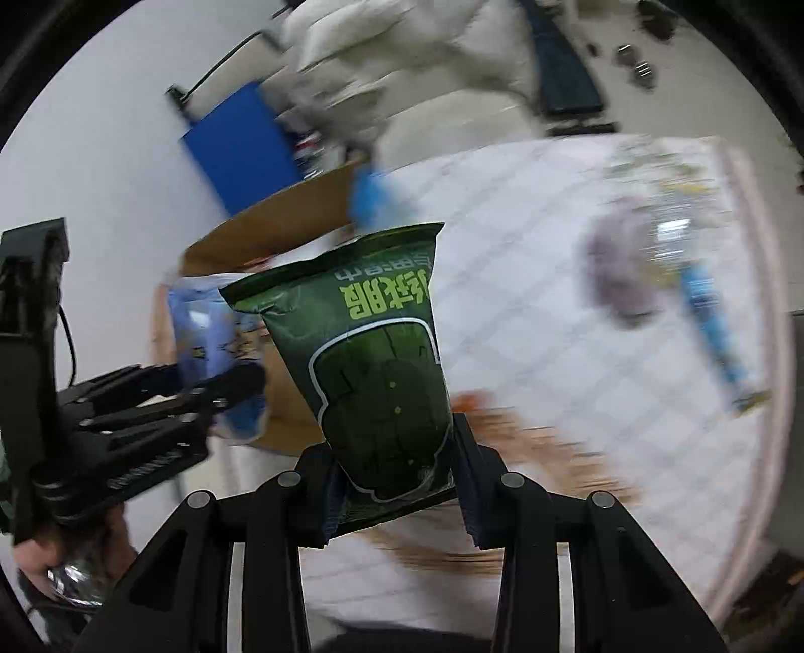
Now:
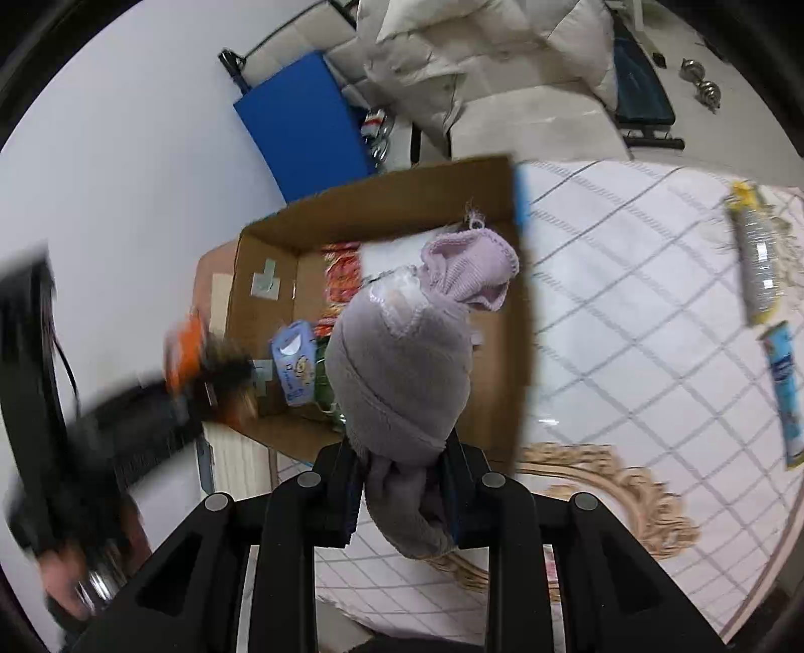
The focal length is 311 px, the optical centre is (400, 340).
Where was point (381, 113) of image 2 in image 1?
[313, 136]
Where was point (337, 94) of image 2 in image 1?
[271, 122]
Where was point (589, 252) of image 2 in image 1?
[464, 230]
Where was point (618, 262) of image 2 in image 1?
[493, 234]
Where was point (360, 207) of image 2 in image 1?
[265, 222]
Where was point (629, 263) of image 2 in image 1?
[505, 233]
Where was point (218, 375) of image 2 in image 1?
moved
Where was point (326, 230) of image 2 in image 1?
[246, 245]
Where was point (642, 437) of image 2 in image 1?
[542, 396]
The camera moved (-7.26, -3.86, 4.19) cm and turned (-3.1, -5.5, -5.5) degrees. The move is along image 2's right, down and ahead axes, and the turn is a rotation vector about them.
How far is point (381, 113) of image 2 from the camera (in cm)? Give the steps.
In image 1: (313, 136)
Lens distortion: too large to triangulate
Depth by eye ≈ 70.5 cm
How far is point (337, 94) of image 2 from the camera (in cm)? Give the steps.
In image 1: (271, 122)
Lens distortion: too large to triangulate
Depth by eye ≈ 58.9 cm
